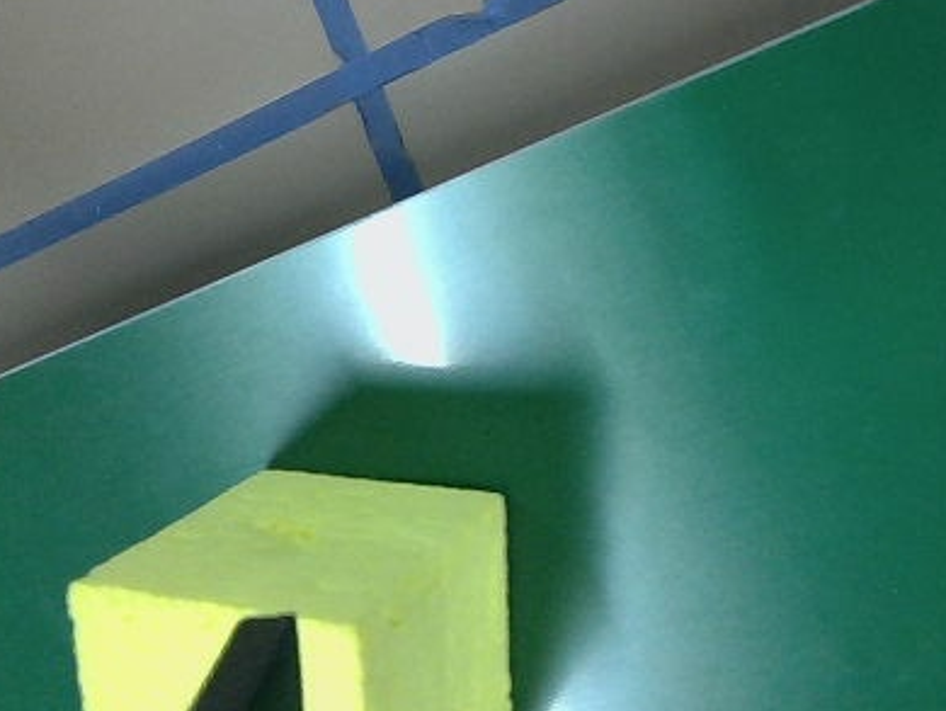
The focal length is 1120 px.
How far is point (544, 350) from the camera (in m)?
0.23
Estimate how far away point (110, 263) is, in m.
0.35
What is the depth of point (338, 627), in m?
0.19
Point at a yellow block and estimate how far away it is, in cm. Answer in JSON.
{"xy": [389, 571], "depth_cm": 20.6}
